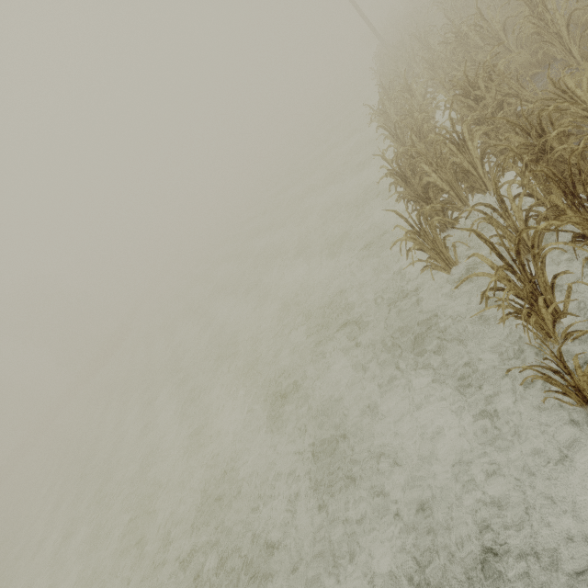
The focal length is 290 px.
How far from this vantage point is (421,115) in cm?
682

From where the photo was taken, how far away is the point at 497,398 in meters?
3.65

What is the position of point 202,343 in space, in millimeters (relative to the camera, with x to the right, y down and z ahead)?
(-4683, 2518, 15062)

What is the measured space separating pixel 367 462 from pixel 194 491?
17.4 feet

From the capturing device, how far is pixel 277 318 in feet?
33.0

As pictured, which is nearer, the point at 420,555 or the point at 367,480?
the point at 420,555

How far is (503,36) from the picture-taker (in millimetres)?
7203

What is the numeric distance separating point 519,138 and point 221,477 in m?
8.49

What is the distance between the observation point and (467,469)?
345 cm

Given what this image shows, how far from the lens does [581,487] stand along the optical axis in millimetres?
2707

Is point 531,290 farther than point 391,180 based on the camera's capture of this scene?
No

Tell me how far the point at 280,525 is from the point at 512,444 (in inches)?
150

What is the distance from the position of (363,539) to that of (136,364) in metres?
25.8

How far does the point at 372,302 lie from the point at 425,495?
3837 mm

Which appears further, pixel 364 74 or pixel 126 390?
pixel 364 74

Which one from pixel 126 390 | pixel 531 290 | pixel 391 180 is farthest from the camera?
pixel 126 390

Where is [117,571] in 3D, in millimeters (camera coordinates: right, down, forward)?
(-4702, 7365, 7816)

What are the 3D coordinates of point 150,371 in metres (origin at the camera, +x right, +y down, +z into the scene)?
(-9.77, 5.27, 19.97)

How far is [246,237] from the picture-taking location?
79.6 ft

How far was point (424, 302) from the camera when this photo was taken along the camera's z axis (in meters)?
5.51

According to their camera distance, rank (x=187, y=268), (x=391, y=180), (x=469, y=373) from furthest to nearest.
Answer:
(x=187, y=268), (x=391, y=180), (x=469, y=373)

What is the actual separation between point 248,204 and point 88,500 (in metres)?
32.5

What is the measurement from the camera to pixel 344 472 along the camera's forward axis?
15.2ft
